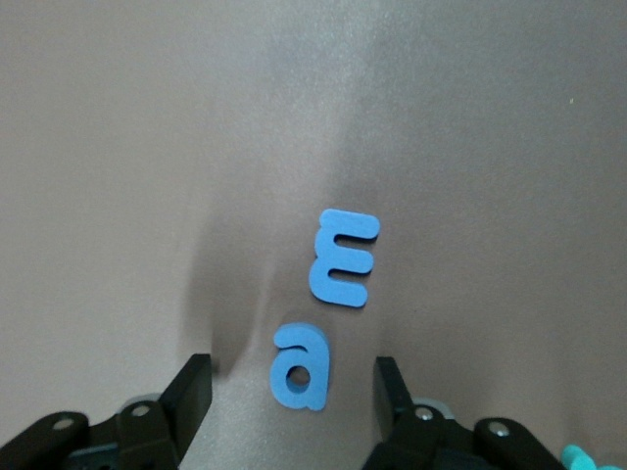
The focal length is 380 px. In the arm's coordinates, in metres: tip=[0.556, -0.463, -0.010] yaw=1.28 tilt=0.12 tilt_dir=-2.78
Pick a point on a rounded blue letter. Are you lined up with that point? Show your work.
Rounded blue letter: at (299, 365)
Going straight down, the gripper lands at: (292, 382)
Error right in the picture: about 0.003 m
Error up in the picture: about 0.009 m
Picture right, in the arm's axes = (cos(yaw), sin(yaw)) = (cos(1.28), sin(1.28)) = (0.287, 0.958)
Picture up, in the arm's axes = (-sin(yaw), cos(yaw)) = (-0.958, 0.287)
Move = error right * picture right + error up * picture up = 0.003 * (0.287, 0.958) + 0.009 * (-0.958, 0.287) = (-0.008, 0.005) m
Target = tip + move = (0.556, -0.463) + (-0.008, 0.005) = (0.548, -0.458) m
Distance to move = sqrt((-0.008)^2 + 0.005^2) = 0.009 m
Lined up (within 0.02 m)? 0.009 < 0.02, so yes
